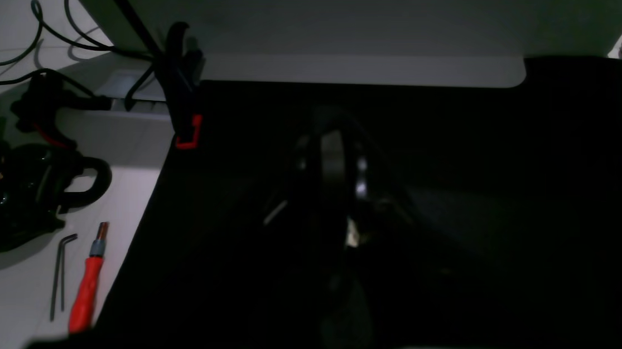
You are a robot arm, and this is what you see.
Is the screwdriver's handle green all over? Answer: No, it's mainly red.
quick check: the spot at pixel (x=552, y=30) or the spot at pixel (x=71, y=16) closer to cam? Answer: the spot at pixel (x=552, y=30)
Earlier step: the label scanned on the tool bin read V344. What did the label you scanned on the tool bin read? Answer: The label on the tool bin read V344.
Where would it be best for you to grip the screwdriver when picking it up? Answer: By its handle
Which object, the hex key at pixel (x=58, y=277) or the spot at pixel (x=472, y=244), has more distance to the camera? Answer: the hex key at pixel (x=58, y=277)
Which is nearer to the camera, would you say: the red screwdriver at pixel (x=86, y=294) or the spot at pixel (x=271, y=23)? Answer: the red screwdriver at pixel (x=86, y=294)
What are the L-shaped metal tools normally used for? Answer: They are used to tighten or loosen screws and bolts with hexagonal sockets.
